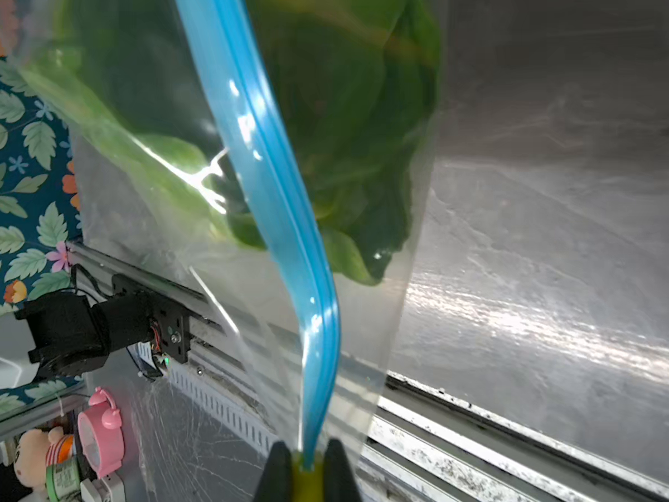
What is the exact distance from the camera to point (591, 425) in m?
0.218

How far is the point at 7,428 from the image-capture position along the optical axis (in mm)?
644

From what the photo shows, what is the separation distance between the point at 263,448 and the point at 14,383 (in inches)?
10.78

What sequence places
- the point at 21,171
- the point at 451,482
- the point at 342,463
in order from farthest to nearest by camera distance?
the point at 21,171 → the point at 451,482 → the point at 342,463

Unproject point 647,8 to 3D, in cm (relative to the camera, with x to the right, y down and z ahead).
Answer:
(13.5, -9.9, 17.7)

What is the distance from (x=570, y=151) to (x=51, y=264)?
0.822 meters

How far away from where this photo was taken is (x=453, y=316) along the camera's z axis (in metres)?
0.253

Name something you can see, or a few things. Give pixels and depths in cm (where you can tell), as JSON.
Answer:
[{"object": "blue zip strip", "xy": [265, 153]}, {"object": "zipper bag", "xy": [398, 293], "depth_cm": 27.4}]

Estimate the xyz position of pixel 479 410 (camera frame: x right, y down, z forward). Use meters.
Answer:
(0.092, 0.096, 0.254)

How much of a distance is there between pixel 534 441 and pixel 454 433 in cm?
4.8

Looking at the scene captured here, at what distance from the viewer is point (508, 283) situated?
23.0 cm

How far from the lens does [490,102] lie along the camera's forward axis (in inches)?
8.65

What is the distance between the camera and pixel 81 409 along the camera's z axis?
0.753 meters

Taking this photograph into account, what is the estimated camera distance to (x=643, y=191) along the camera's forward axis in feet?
0.621

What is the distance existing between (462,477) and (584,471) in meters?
0.073

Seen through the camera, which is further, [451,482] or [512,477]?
[451,482]

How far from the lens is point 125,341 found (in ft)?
1.534

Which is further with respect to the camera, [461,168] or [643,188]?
[461,168]
